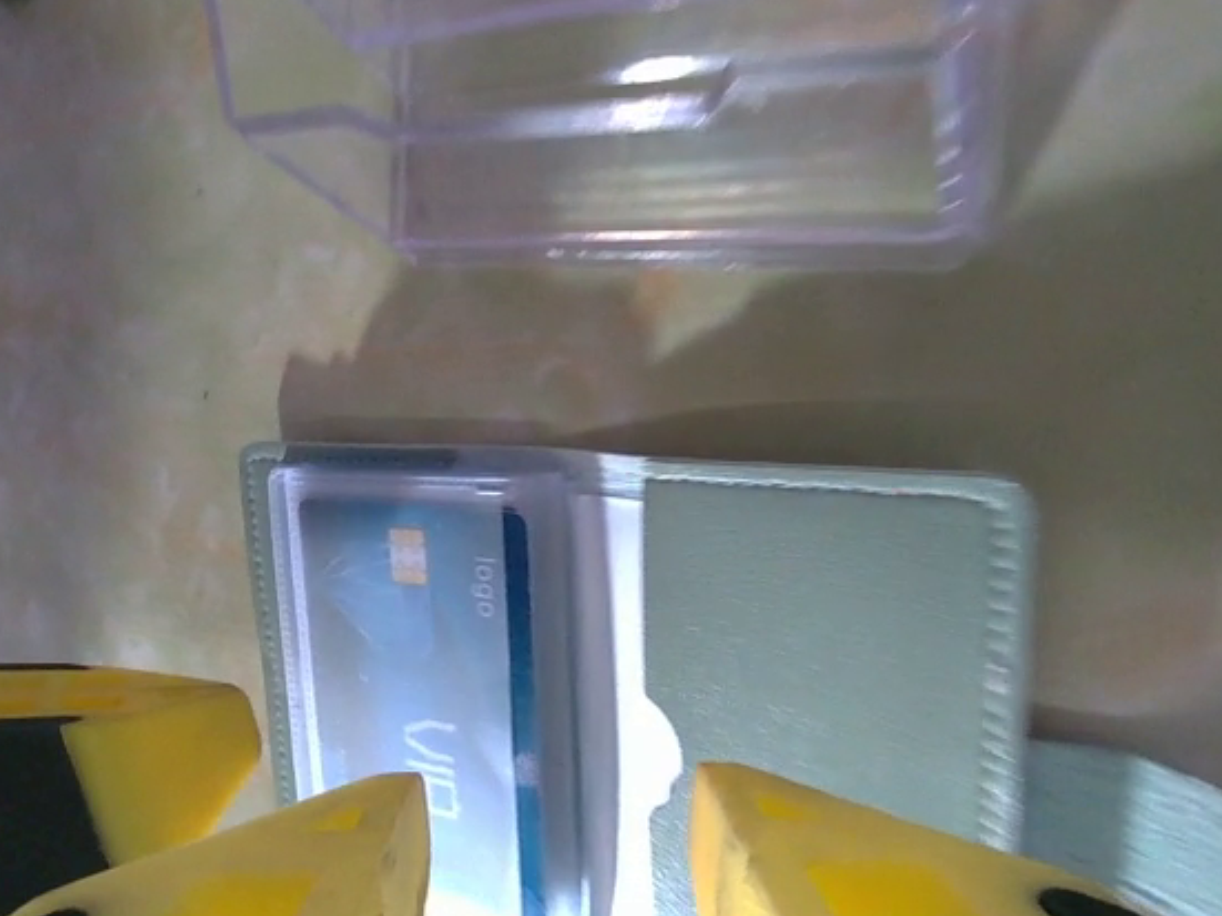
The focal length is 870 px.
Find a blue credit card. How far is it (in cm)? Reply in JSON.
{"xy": [415, 586], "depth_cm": 17.0}
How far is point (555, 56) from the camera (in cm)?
15.2
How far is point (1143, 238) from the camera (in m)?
0.12
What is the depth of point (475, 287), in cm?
16.8
